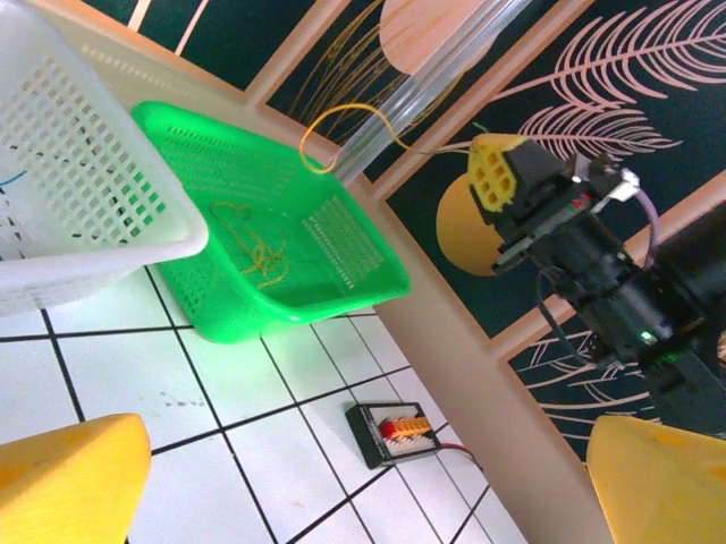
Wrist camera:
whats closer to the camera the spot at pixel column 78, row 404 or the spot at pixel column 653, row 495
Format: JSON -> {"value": "spot at pixel column 653, row 495"}
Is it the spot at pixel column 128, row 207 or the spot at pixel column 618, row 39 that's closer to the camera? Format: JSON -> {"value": "spot at pixel column 128, row 207"}
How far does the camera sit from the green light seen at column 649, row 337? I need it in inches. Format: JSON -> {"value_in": 12.3}
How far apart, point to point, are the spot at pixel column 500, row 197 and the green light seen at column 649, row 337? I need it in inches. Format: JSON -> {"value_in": 5.7}
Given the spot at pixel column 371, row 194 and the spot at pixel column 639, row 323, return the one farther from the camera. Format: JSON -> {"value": "spot at pixel column 371, row 194"}
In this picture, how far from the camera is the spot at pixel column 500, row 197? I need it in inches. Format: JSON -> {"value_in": 13.5}
